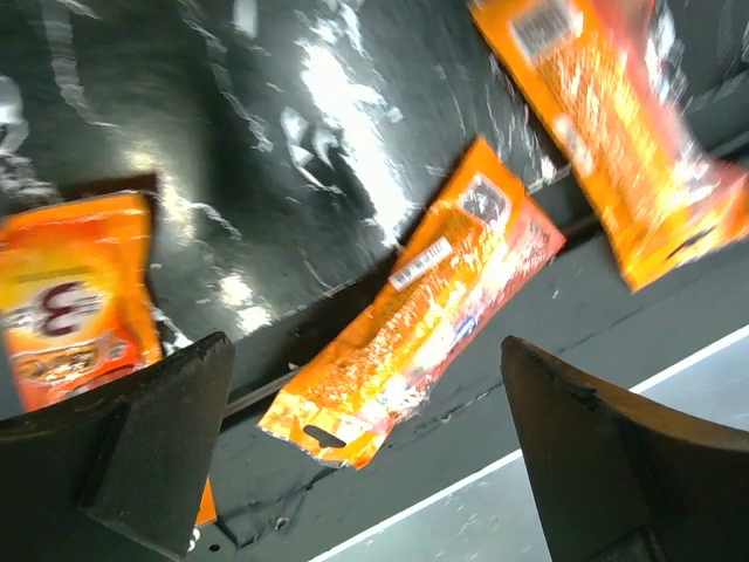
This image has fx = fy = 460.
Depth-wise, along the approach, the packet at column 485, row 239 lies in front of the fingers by 8 cm.
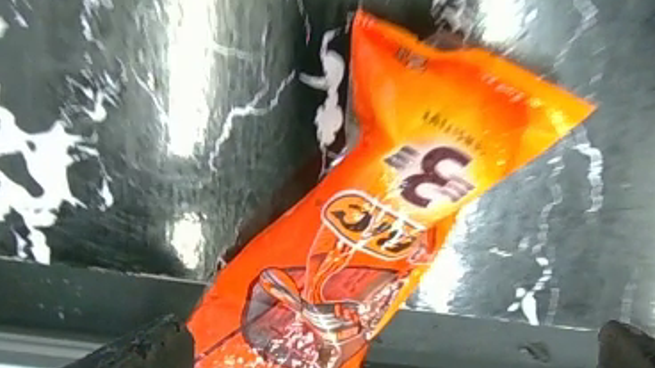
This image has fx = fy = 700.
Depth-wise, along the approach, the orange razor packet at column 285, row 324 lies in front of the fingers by 4 cm.
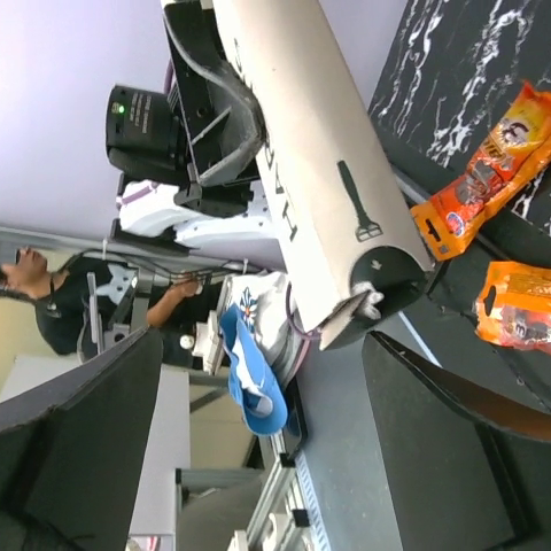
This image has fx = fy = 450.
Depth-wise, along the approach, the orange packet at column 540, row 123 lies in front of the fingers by 24 cm.
